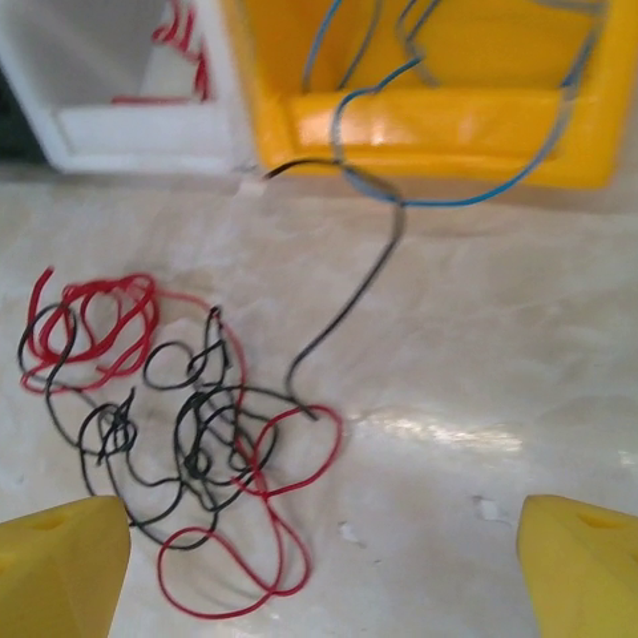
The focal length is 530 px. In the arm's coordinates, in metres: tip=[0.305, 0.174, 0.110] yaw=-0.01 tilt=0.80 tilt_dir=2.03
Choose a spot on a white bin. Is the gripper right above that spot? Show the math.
White bin: pixel (68, 53)
Going straight down, the gripper lands at: (443, 489)
Gap right in the picture ≈ -0.148 m
Gap up in the picture ≈ 0.193 m
Picture right, in the arm's axes = (cos(yaw), sin(yaw)) = (cos(-0.01), sin(-0.01)) = (1.000, -0.010)
Picture up, in the arm's axes = (-sin(yaw), cos(yaw)) = (0.010, 1.000)
Move = gap right × picture right + gap up × picture up = -0.148 × (1.000, -0.010) + 0.193 × (0.010, 1.000) = (-0.146, 0.194) m
New position = tip + move = (0.305, 0.174) + (-0.146, 0.194) = (0.159, 0.368) m
Length of the move = √((-0.146)² + 0.194²) = 0.243 m
Lined up (within 0.02 m)? 0.243 ≥ 0.02, so no
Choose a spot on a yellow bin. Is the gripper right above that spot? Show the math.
Yellow bin: pixel (499, 56)
Going straight down, the gripper lands at: (443, 489)
Gap right in the picture ≈ 0.033 m
Gap up in the picture ≈ 0.159 m
Picture right, in the arm's axes = (cos(yaw), sin(yaw)) = (cos(-0.01), sin(-0.01)) = (1.000, -0.010)
Picture up, in the arm's axes = (-sin(yaw), cos(yaw)) = (0.010, 1.000)
Move = gap right × picture right + gap up × picture up = 0.033 × (1.000, -0.010) + 0.159 × (0.010, 1.000) = (0.035, 0.159) m
New position = tip + move = (0.305, 0.174) + (0.035, 0.159) = (0.340, 0.333) m
Length of the move = √(0.035² + 0.159²) = 0.163 m
Lined up (within 0.02 m)? 0.163 ≥ 0.02, so no
